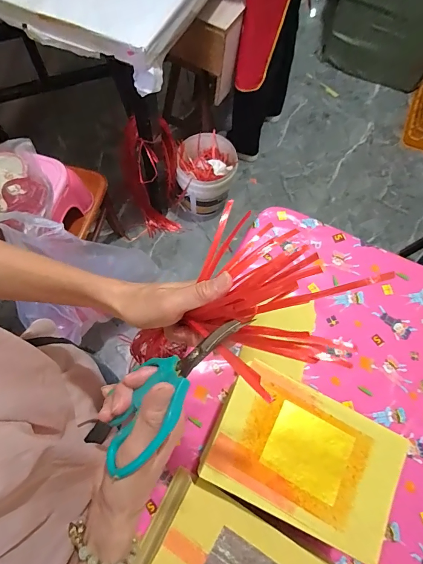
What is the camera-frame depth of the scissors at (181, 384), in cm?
27.9
